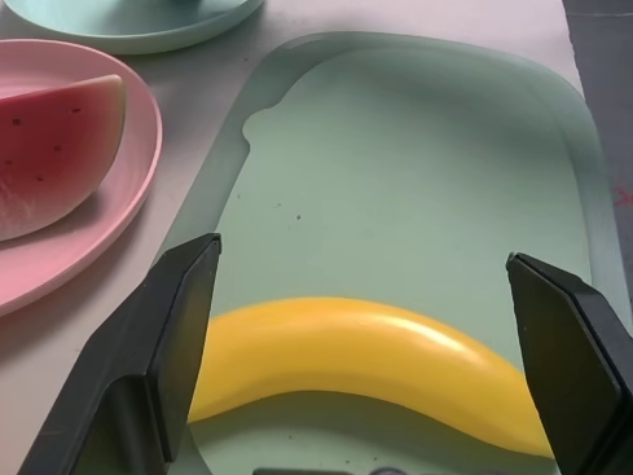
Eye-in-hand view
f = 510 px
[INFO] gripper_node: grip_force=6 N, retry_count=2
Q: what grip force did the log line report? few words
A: 6 N
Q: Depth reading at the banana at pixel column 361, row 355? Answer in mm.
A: 171 millimeters.
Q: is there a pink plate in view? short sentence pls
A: Yes, there's a pink plate at the left edge.
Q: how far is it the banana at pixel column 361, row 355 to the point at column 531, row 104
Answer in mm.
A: 219 millimeters.
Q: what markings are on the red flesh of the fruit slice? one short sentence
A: It has small dark seed-like spots scattered over it.
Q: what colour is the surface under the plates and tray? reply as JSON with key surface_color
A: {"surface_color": "pale pinkish white"}
